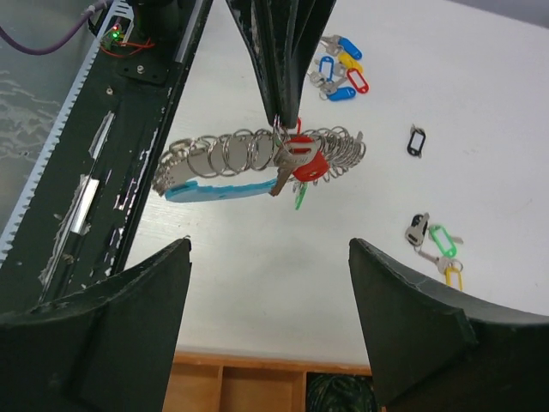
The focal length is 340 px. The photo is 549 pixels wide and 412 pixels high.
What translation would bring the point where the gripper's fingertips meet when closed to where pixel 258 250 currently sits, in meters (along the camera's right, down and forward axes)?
(-0.018, 0.037, 0.271)

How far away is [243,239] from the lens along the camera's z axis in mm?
422

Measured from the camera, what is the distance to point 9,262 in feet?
1.206

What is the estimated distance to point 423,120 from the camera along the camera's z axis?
20.91 inches

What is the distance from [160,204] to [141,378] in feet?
1.147

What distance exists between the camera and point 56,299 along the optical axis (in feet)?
1.199

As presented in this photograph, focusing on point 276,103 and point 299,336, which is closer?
point 276,103

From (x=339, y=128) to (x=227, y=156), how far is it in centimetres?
36.3

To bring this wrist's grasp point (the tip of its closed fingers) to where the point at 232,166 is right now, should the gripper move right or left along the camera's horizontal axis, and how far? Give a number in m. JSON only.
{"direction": "left", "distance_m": 0.020}

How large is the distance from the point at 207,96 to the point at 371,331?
17.33 inches

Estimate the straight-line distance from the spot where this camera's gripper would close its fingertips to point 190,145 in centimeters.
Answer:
6.5

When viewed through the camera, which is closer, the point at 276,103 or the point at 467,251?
the point at 276,103

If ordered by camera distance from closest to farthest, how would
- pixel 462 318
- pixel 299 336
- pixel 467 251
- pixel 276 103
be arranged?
pixel 462 318 → pixel 276 103 → pixel 299 336 → pixel 467 251

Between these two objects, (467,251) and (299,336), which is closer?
(299,336)

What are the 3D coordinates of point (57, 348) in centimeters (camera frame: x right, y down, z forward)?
(-3.6, 2.4, 5.5)

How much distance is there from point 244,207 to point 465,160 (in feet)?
1.158

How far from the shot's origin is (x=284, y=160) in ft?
0.603

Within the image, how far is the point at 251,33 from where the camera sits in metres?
0.144

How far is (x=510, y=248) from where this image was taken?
1.573 ft

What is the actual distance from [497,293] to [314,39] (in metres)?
0.447

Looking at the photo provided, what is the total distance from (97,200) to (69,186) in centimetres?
3.6

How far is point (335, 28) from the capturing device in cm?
56.7

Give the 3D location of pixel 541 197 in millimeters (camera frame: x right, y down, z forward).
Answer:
(419, -15, 519)

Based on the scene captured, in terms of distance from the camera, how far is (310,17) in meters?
0.173

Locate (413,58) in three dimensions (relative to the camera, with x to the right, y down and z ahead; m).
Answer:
(0.241, -0.256, 0.573)

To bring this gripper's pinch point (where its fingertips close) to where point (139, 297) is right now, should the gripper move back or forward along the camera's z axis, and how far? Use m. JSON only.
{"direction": "back", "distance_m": 0.060}

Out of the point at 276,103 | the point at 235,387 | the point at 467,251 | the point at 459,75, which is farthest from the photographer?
the point at 459,75
